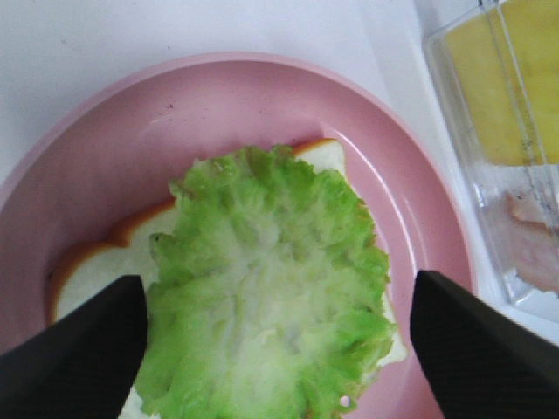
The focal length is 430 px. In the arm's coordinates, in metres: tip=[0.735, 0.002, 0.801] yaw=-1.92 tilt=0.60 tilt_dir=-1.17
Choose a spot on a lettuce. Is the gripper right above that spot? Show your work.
Lettuce: at (271, 327)
Where the gripper would land: (224, 279)
Offset right in the image ≈ 0.020 m
Offset up in the image ≈ -0.019 m
Image right, in the arm's axes = (cos(yaw), sin(yaw)) = (cos(-1.92), sin(-1.92)) = (-0.342, -0.940)
Image up, in the arm's axes = (-sin(yaw), cos(yaw)) = (0.940, -0.342)
Move = offset right · image right + offset up · image up = 0.020 · (-0.342, -0.940) + (-0.019) · (0.940, -0.342) = (-0.025, -0.012) m
Goal = tip + move = (0.735, 0.002) + (-0.025, -0.012) = (0.710, -0.010) m
Length of the move = √((-0.025)² + (-0.012)²) = 0.028 m
Lined up (within 0.02 m)? 0.028 ≥ 0.02, so no
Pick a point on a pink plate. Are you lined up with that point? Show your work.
Pink plate: at (107, 161)
Where the gripper would land: (224, 279)
Offset right in the image ≈ -0.039 m
Offset up in the image ≈ 0.042 m
Image right, in the arm's axes = (cos(yaw), sin(yaw)) = (cos(-1.92), sin(-1.92)) = (-0.342, -0.940)
Image up, in the arm's axes = (-sin(yaw), cos(yaw)) = (0.940, -0.342)
Move = offset right · image right + offset up · image up = -0.039 · (-0.342, -0.940) + 0.042 · (0.940, -0.342) = (0.053, 0.022) m
Goal = tip + move = (0.735, 0.002) + (0.053, 0.022) = (0.788, 0.024) m
Length of the move = √(0.053² + 0.022²) = 0.057 m
Lined up (within 0.02 m)? 0.057 ≥ 0.02, so no
